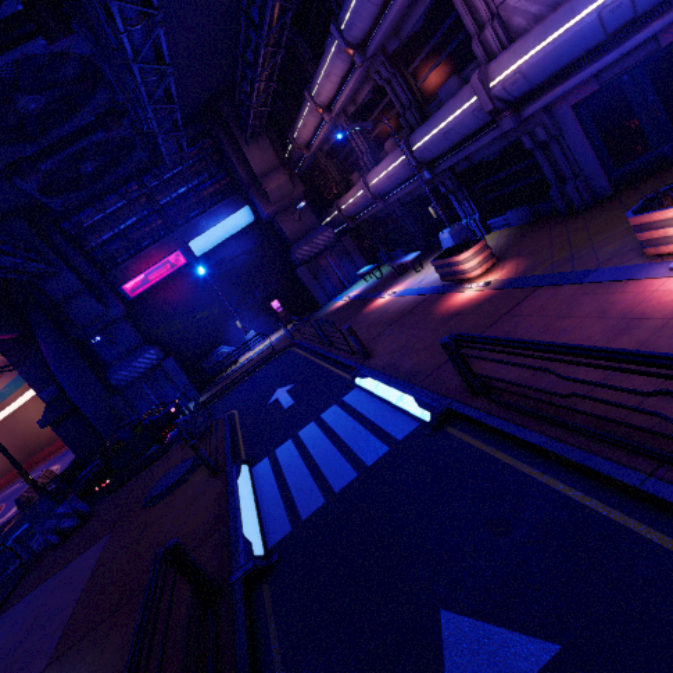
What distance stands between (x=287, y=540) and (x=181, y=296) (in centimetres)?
2425

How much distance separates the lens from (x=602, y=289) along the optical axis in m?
7.65

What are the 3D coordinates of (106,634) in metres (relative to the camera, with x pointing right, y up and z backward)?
(-3.90, -5.05, -7.65)

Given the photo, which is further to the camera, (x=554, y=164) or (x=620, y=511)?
(x=554, y=164)

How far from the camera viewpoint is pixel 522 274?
424 inches

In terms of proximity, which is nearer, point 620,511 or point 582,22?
point 620,511

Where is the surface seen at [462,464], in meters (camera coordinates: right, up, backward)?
(1.75, -1.76, -6.16)

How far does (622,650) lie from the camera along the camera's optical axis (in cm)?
322

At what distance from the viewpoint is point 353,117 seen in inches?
804

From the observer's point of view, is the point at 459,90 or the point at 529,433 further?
the point at 459,90

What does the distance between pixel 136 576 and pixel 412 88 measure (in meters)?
16.8

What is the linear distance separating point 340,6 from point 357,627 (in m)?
18.5

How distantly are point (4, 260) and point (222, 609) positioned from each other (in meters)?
17.3

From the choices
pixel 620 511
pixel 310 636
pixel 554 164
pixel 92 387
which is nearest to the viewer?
pixel 620 511

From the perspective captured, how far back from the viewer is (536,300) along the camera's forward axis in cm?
894

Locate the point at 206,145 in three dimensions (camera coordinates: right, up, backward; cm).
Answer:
(-760, 1117, -2577)

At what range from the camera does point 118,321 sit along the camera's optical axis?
25.2m

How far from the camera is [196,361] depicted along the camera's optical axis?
96.1ft

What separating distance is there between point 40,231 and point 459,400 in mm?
23421

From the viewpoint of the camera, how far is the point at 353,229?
96.5ft

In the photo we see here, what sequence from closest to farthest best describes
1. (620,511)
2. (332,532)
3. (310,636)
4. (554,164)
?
(620,511)
(310,636)
(332,532)
(554,164)

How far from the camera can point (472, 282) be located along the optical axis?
12.6 m

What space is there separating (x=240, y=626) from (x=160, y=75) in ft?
51.4
